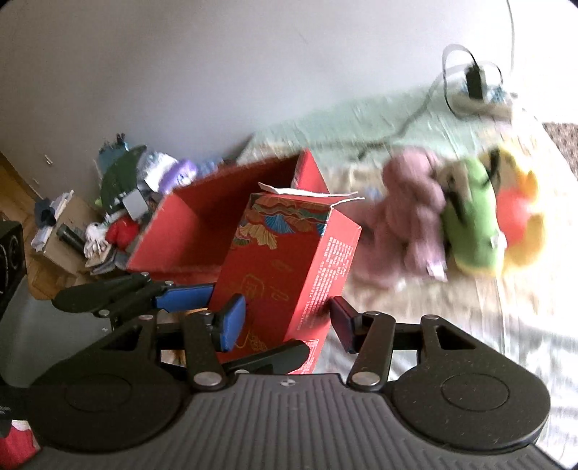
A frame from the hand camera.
<question>Which of the spot at 413,182 and the spot at 281,245 is the camera farther from?</question>
<answer>That's the spot at 413,182.</answer>
<question>What's the depth to the spot at 120,34 in mm?</question>
<answer>About 585 mm from the camera.</answer>
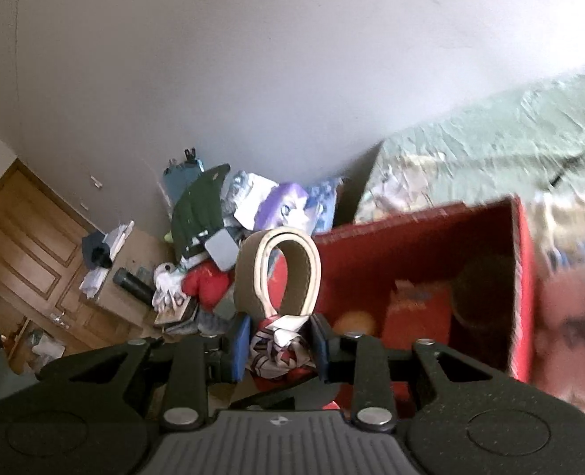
<question>Which of the spot at 159,37 and the spot at 180,279 is the camera farther from?</question>
<answer>That's the spot at 180,279.</answer>
<question>What's the depth to the spot at 322,122 in mm?</question>
<answer>About 768 mm from the camera.</answer>
